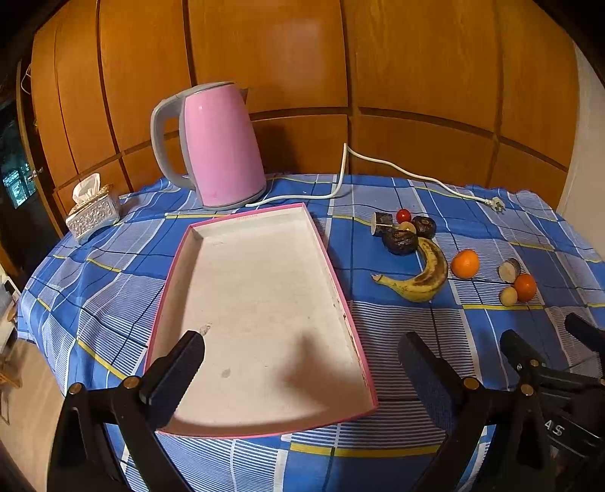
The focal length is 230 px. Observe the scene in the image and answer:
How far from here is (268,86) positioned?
16.24 inches

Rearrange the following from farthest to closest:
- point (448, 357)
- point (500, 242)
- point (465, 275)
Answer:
point (500, 242) → point (465, 275) → point (448, 357)

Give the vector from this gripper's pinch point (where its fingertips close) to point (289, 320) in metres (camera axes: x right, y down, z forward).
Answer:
(-0.011, 0.021, 0.097)

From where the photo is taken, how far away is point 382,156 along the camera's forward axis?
491 millimetres

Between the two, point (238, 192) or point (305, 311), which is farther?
point (238, 192)

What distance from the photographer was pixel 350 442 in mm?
136

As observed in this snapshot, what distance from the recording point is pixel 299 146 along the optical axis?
509 mm

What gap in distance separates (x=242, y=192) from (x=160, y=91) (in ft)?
1.458

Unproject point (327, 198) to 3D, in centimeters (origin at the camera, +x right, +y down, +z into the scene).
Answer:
(5.1, -12.2, 42.3)

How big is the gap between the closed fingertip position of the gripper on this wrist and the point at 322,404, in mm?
86

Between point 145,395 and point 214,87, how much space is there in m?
0.416

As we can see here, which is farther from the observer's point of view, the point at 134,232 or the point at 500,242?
the point at 134,232

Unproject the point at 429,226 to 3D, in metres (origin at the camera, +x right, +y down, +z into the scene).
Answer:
(0.197, -0.057, 0.314)

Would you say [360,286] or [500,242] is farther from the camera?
[500,242]

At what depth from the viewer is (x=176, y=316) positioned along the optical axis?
0.234m

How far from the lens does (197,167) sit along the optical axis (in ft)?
1.188

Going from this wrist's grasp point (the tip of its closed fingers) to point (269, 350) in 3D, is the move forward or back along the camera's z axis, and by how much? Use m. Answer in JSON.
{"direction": "forward", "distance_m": 0.074}

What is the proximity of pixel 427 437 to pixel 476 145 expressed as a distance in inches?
24.19

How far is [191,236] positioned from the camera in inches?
13.25

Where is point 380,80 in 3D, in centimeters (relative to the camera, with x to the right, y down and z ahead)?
(17.3, -39.9, 36.6)

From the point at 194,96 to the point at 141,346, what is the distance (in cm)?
37.8

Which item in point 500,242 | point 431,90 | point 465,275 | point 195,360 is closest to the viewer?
point 195,360

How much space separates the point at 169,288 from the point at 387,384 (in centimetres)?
25.2

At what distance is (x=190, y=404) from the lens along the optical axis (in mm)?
163

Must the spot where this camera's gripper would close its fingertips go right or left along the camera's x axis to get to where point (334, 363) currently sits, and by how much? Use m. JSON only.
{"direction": "right", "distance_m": 0.029}

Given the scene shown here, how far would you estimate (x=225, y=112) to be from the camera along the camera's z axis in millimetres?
316
